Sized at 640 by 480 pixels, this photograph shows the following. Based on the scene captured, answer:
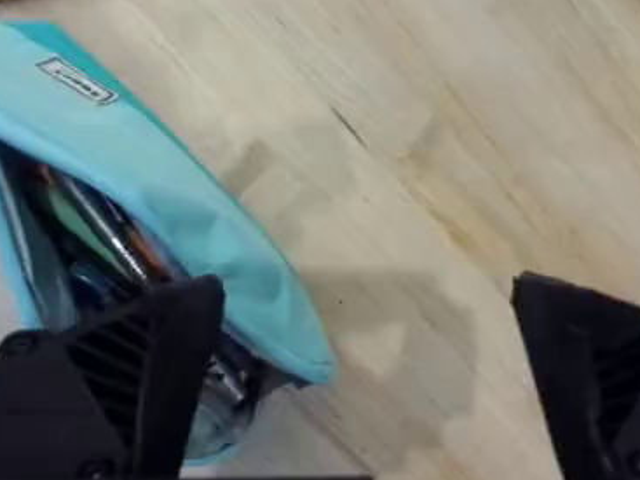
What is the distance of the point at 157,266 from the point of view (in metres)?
0.314

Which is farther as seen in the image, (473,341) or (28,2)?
(473,341)

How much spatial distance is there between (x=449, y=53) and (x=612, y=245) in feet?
0.541

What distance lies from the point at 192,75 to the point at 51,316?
0.158 m

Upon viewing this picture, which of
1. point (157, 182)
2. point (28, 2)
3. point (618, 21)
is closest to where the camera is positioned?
point (157, 182)

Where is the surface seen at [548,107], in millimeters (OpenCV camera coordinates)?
(147, -86, 403)

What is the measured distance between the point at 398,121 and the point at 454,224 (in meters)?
0.071

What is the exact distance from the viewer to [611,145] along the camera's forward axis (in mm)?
410

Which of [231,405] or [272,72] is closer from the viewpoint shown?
[231,405]

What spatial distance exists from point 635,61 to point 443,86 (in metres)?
0.141

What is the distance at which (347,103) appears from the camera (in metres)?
0.378

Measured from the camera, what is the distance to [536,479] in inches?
15.39

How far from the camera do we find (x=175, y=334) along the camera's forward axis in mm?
164

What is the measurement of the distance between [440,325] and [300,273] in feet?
0.299

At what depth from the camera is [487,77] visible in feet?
1.298

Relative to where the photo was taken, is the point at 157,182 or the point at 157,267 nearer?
the point at 157,182

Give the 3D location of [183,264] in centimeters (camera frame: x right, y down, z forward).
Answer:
(-5.6, 1.0, 27.0)

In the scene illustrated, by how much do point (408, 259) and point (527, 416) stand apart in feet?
0.412

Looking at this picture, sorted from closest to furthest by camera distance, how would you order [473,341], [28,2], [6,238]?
[6,238], [28,2], [473,341]

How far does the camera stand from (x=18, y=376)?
0.136 meters

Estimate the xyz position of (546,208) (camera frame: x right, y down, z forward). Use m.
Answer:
(0.145, -0.020, 0.400)

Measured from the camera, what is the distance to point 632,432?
0.368 feet

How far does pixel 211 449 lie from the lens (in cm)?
29.1
